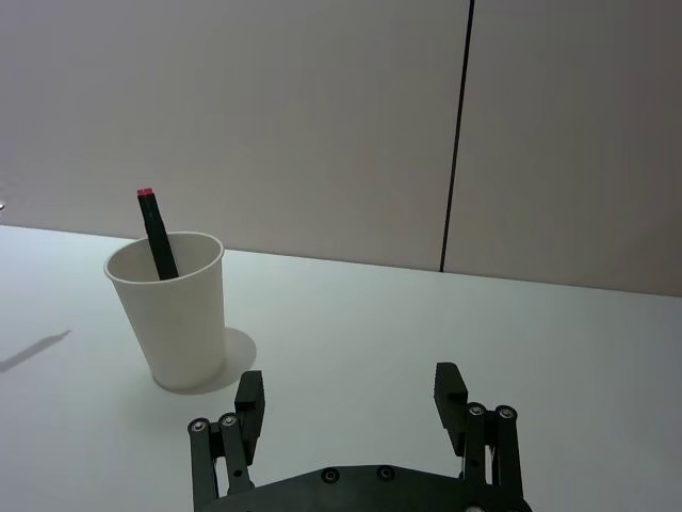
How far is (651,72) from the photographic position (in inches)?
14.66

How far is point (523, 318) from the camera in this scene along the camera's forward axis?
0.438 m

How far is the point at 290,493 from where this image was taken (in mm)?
96

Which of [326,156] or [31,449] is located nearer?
[31,449]

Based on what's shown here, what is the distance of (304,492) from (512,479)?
0.197 feet

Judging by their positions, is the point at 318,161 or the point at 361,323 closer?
the point at 361,323

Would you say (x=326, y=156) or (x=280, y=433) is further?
(x=326, y=156)

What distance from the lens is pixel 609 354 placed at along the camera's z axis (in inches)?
15.37

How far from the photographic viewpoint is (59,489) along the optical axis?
285 mm

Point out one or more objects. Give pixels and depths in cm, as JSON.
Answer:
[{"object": "pen holder", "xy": [173, 308], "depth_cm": 30.8}]

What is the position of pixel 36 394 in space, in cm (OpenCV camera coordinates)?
(-26.0, 11.9, 36.0)

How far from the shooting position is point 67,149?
58.3 cm

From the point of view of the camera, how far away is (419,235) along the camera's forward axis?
1.671ft

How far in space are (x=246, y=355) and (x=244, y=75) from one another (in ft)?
1.018

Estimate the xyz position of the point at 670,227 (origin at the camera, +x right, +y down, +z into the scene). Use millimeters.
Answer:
(343, -30, 427)

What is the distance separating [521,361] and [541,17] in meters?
0.314

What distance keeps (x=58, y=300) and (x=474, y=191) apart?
1.625ft

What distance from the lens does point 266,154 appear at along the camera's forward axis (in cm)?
51.3
